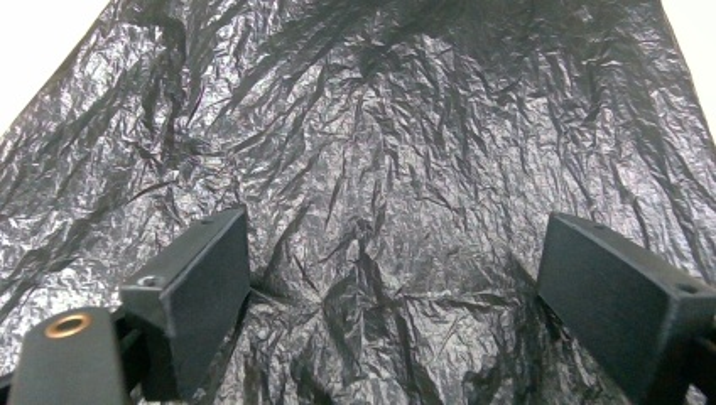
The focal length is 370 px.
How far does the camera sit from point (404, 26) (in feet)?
0.59

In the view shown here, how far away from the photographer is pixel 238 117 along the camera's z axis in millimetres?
153

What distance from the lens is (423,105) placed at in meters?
0.16

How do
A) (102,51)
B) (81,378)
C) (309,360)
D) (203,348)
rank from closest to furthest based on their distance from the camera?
(81,378) < (203,348) < (309,360) < (102,51)

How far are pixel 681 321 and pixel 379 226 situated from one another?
0.284 ft

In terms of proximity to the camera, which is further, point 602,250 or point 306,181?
point 306,181

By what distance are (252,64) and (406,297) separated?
0.12m

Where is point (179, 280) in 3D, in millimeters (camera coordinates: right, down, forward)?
(-31, 14, 63)

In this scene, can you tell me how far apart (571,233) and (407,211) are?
0.199ft

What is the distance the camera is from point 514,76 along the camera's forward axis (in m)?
0.16

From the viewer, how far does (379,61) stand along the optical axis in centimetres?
16.9

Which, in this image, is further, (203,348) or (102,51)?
(102,51)

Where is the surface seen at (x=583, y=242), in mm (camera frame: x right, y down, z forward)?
(48, 9, 78)

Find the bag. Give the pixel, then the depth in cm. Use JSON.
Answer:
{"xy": [380, 152], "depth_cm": 14.6}

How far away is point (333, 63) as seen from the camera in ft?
0.55

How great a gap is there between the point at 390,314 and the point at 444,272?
0.079 ft

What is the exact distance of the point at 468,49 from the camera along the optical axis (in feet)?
0.56

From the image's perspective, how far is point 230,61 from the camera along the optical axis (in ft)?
0.55
